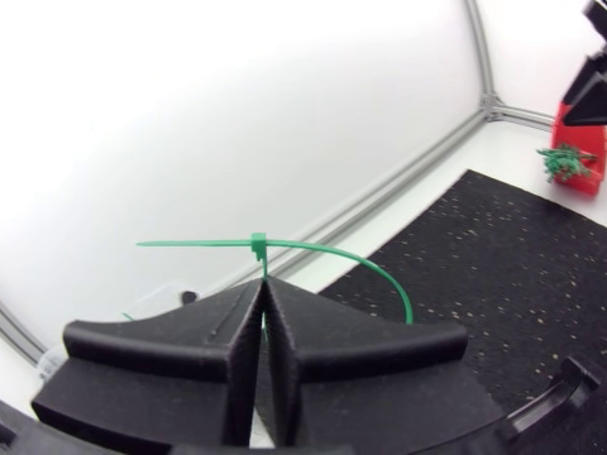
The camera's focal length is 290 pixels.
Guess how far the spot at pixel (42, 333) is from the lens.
35.0 cm
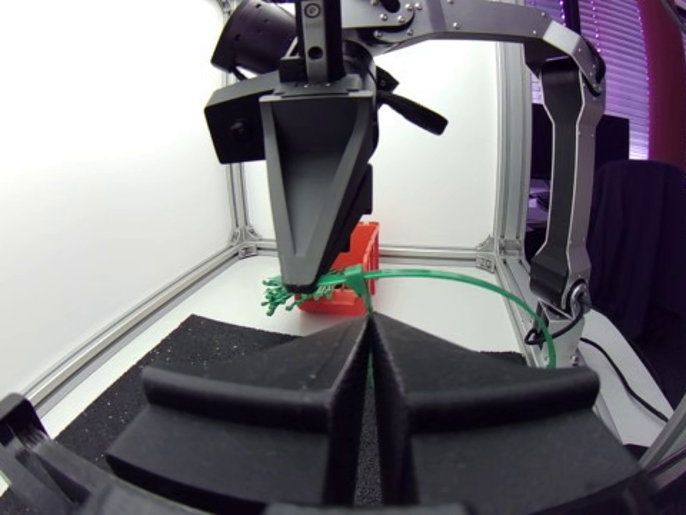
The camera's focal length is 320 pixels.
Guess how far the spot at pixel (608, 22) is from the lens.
137.1 cm
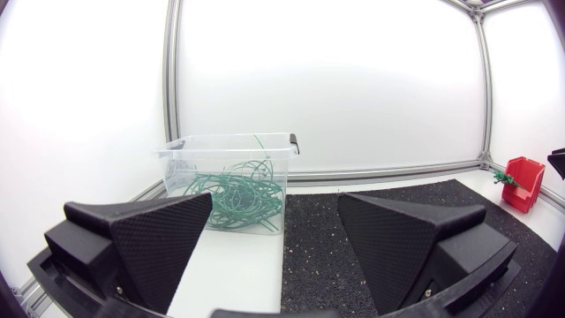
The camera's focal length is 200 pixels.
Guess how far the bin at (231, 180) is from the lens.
33.4 cm
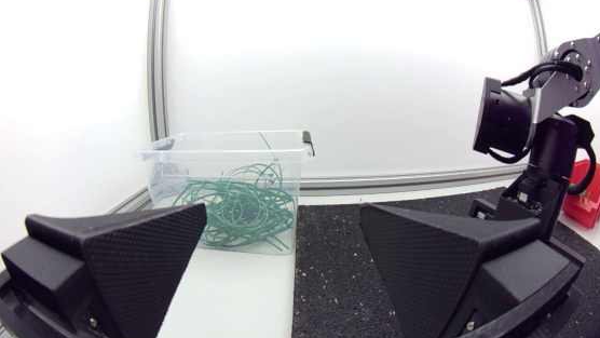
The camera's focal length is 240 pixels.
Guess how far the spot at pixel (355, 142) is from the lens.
62.1 cm
